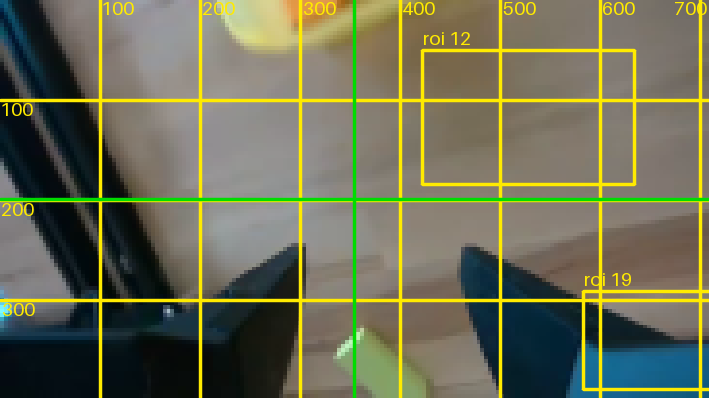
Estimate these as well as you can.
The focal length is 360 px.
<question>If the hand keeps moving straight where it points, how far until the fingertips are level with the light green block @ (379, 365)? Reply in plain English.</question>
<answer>Depth-wise, along the approach, the light green block @ (379, 365) lies in front of the fingers by 97 millimeters.</answer>
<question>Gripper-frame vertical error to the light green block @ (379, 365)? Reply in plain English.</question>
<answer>On the wrist cam picture, the light green block @ (379, 365) is away from where the fingers aim, vertically, by 135 millimeters down.</answer>
